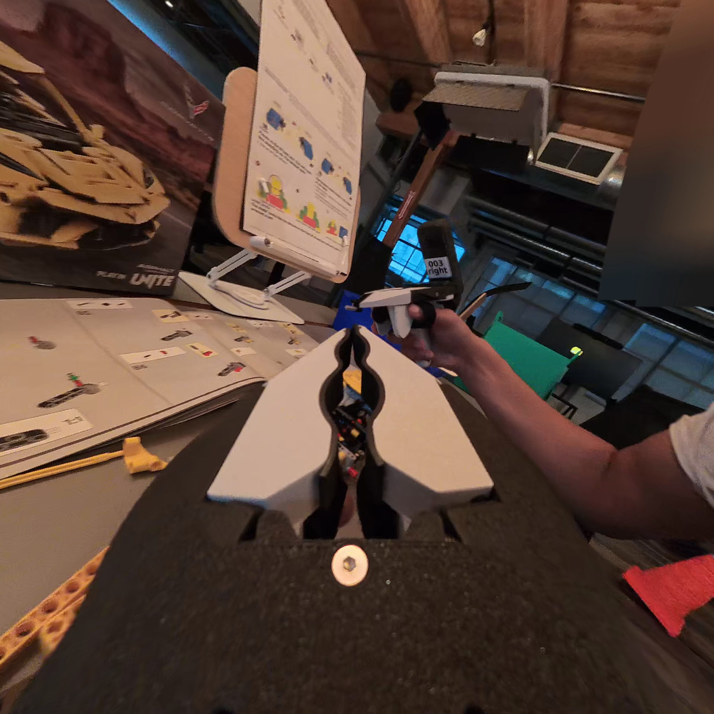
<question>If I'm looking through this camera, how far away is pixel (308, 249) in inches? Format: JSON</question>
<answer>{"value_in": 22.0}</answer>
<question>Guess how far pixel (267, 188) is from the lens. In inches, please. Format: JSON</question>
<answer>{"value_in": 17.9}</answer>
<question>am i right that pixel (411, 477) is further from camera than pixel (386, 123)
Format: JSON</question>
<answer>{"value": false}</answer>
